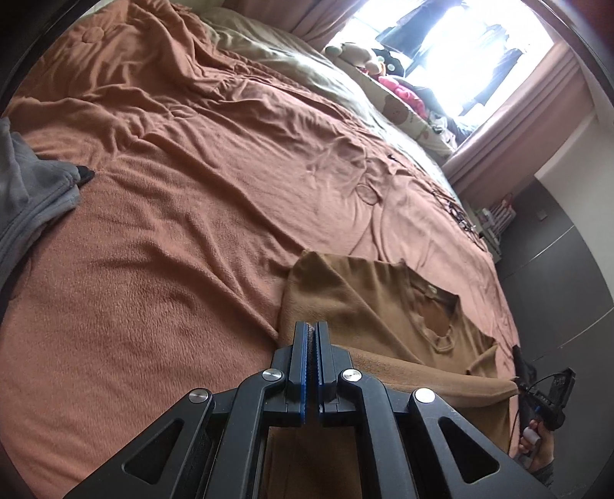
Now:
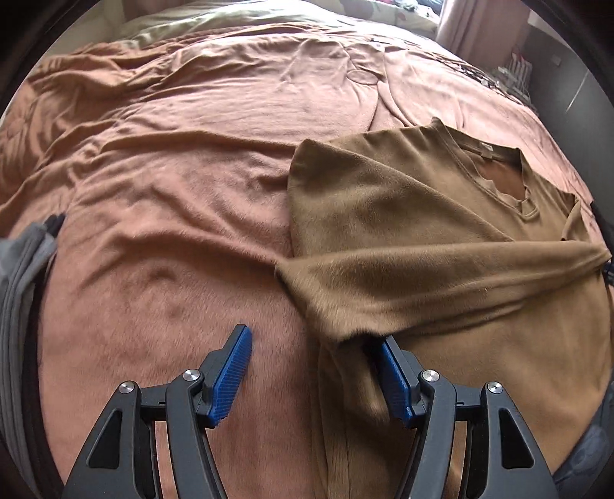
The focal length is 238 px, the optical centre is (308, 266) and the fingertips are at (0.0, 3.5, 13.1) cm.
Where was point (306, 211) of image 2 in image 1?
[296, 303]
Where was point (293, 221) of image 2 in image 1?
[286, 306]
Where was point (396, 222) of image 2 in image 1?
[346, 330]
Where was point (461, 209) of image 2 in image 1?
[389, 333]
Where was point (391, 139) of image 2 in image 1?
[365, 268]
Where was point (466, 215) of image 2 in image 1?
[392, 338]
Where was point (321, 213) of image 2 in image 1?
[305, 308]
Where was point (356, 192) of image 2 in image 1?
[330, 302]
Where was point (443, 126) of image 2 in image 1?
[405, 267]
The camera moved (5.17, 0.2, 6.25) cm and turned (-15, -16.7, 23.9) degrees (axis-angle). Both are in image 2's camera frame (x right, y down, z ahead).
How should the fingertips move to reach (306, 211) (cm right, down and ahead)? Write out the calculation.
Same point in image 1: (296, 303)
Lens distortion: small
Without the rotation = (296, 303) rotated by (15, 16.7, -23.9) degrees = (368, 229)
Disparity in x = 368 - 306 = 62 px
Pixels from centre = 368 - 308 = 60 px
Depth = (focal length × move right - pixels from centre × move ahead) / disparity = (238 × 5.17 - 60 × 6.25) / 62 = (1230.46 - 375) / 62 = 855.46 / 62 = 13.8 cm
Right of the camera = (x - centre x) × depth / focal length = (306 - 308) × 13.8 / 238 = -0.1 cm
Down from the camera = (y - centre y) × depth / focal length = (211 - 266) × 13.8 / 238 = -3.2 cm
Offset = (right, down, depth) - fingertips = (-0.1, -3.2, 13.8) - (0.0, 3.5, 13.1) = (-0.1, -6.7, 0.7) cm
If I closed now, would that point be between the fingertips? no
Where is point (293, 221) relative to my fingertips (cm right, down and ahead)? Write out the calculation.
Same point in image 1: (286, 306)
Lens distortion: small
Without the rotation = (286, 306) rotated by (15, 16.7, -23.9) degrees = (360, 236)
Disparity in x = 360 - 293 = 67 px
Pixels from centre = 360 - 308 = 52 px
Depth = (focal length × move right - pixels from centre × move ahead) / disparity = (238 × 5.17 - 52 × 6.25) / 67 = (1230.46 - 325) / 67 = 905.46 / 67 = 13.5 cm
Right of the camera = (x - centre x) × depth / focal length = (293 - 308) × 13.5 / 238 = -0.9 cm
Down from the camera = (y - centre y) × depth / focal length = (221 - 266) × 13.5 / 238 = -2.6 cm
Offset = (right, down, depth) - fingertips = (-0.9, -2.6, 13.5) - (0.0, 3.5, 13.1) = (-0.9, -6.1, 0.4) cm
If I closed now, would that point be between the fingertips? no
